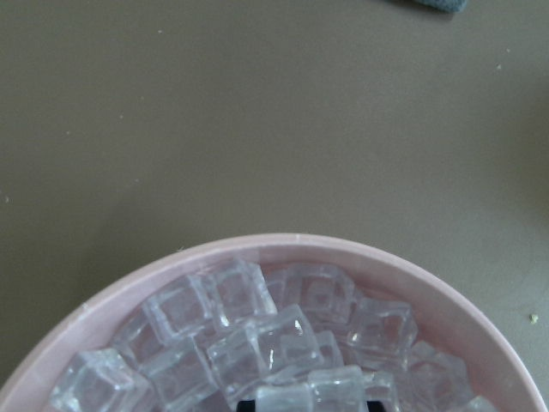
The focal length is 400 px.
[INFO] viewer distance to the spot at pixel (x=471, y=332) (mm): 144
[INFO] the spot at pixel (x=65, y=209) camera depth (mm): 215
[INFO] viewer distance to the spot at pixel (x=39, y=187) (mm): 215
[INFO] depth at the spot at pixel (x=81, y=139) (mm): 219
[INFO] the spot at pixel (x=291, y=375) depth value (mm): 162
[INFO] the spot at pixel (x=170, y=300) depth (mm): 159
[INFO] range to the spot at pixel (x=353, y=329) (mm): 170
